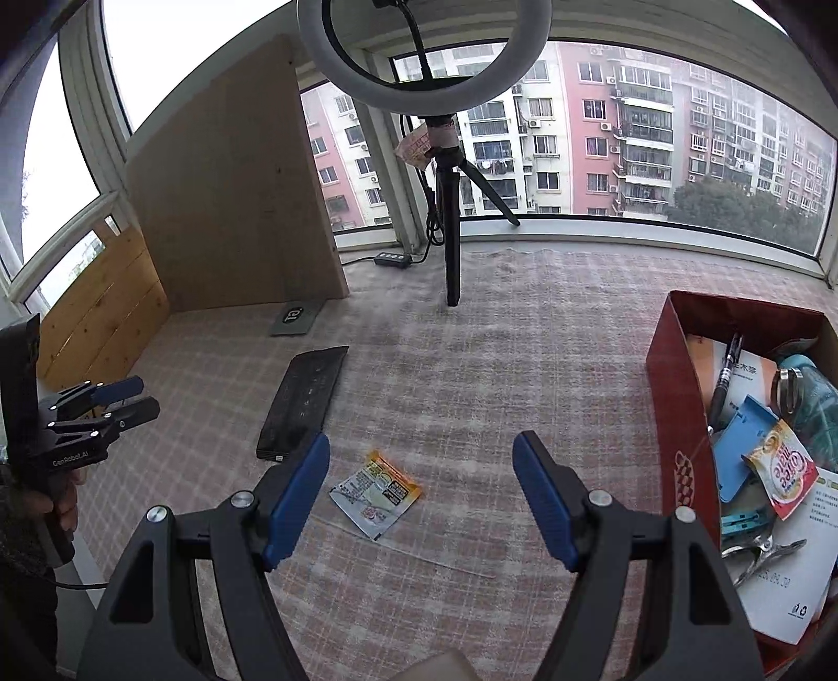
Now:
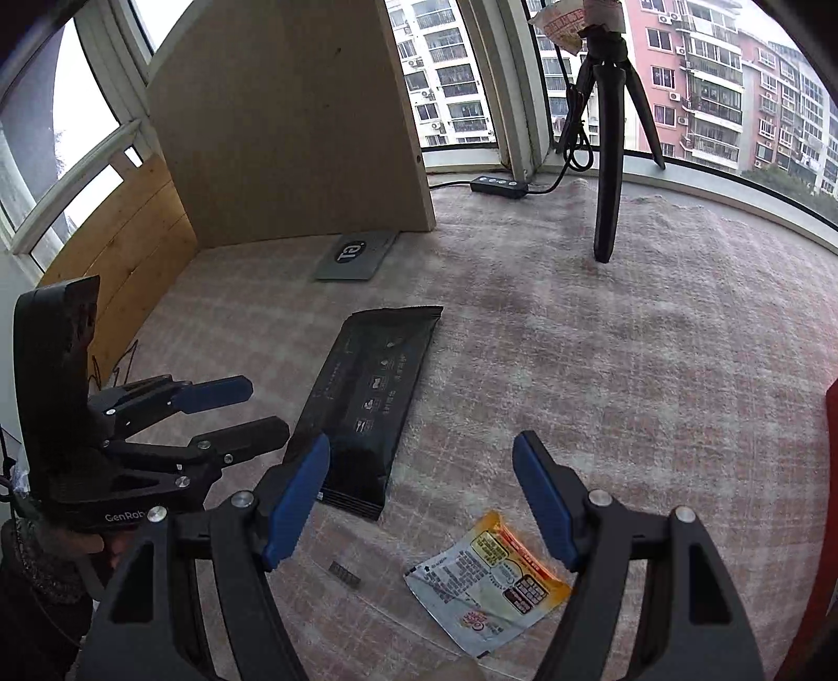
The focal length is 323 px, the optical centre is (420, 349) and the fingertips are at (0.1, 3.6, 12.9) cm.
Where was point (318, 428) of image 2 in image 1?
[278, 421]
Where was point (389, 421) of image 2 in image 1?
[318, 410]
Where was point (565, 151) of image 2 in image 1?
[428, 232]
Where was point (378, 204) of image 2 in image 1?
[310, 280]
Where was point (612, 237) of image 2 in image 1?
[457, 288]
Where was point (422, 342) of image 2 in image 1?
[336, 366]
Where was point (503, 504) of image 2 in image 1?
[380, 446]
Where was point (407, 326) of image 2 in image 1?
[327, 358]
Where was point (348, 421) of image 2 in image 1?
[295, 415]
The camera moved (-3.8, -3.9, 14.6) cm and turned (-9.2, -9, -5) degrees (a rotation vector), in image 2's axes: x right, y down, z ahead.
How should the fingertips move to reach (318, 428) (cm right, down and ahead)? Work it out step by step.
Same point in image 1: (278, 421)
Lens distortion: small
Corrected for the turn = (278, 421) rotated by (9.2, 9, 5) degrees = (334, 356)
Parallax in y = 356 - 428 = -72 px
Pixels from centre = 356 - 349 = 7 px
Depth = (focal length * move down - pixels from centre * move ahead) / parallax = (323 * (-3.9) - 7 * 14.6) / (-72) = (-1259.7 - 102.2) / (-72) = -1361.9 / (-72) = 18.9 cm
Right of the camera ~ -6.3 cm
Down from the camera ~ 4.9 cm
From the fingertips = (right, down, depth) - fingertips = (-6.3, 4.9, 18.9) - (0.1, 3.6, 12.9) = (-6.4, 1.3, 6.0) cm
Between the fingers? no
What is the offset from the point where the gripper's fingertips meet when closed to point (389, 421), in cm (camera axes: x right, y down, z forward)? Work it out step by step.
Same point in image 1: (318, 410)
Lens distortion: small
Corrected for the turn = (318, 410) rotated by (9.2, 9, 5) degrees = (370, 350)
Parallax in y = 350 - 421 = -71 px
Pixels from centre = 350 - 349 = 1 px
Depth = (focal length * move down - pixels from centre * move ahead) / parallax = (323 * (-3.9) - 1 * 14.6) / (-71) = (-1259.7 - 14.6) / (-71) = -1274.3 / (-71) = 17.9 cm
Right of the camera = (x - centre x) * depth / focal length = (389 - 420) * 17.9 / 323 = -1.7 cm
Down from the camera = (y - centre y) * depth / focal length = (421 - 349) * 17.9 / 323 = 4.0 cm
From the fingertips = (right, down, depth) - fingertips = (-1.7, 4.0, 17.9) - (0.1, 3.6, 12.9) = (-1.8, 0.4, 5.0) cm
Between the fingers? no
